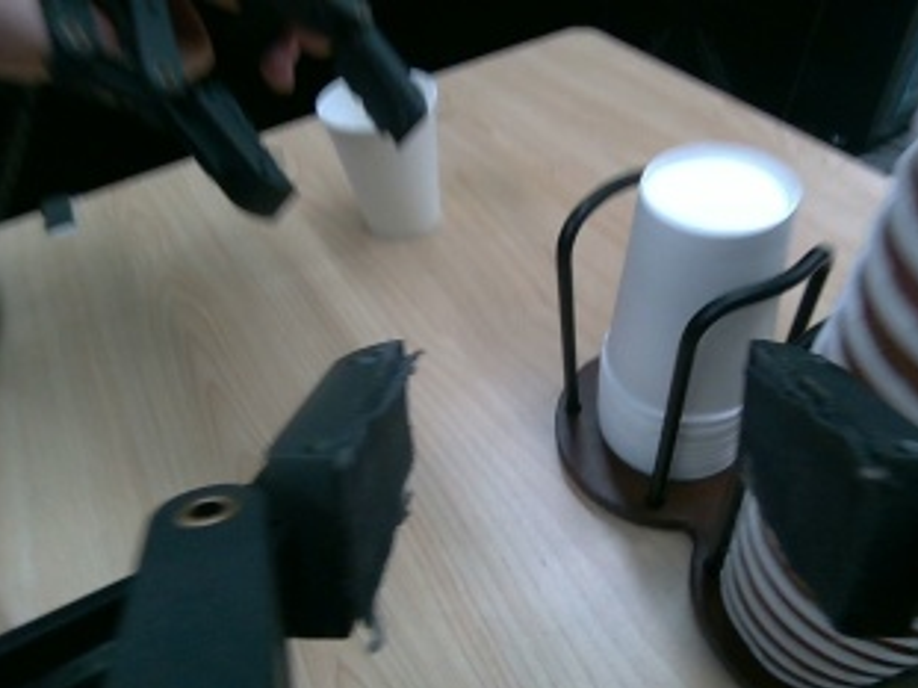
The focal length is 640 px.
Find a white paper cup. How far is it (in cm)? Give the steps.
Pixel: (394, 169)
Edge pixels: (340, 158), (434, 153)
Size in the image = sqrt((434 - 340)^2 + (158 - 153)^2) = 94 px
Actual size: about 6.0 cm
Distance from the camera = focal length * actual size / size in the image = 640 * 6.0 / 94 = 40.9 cm
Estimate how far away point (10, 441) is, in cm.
35.1
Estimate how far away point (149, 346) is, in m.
0.39
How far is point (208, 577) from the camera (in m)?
0.06
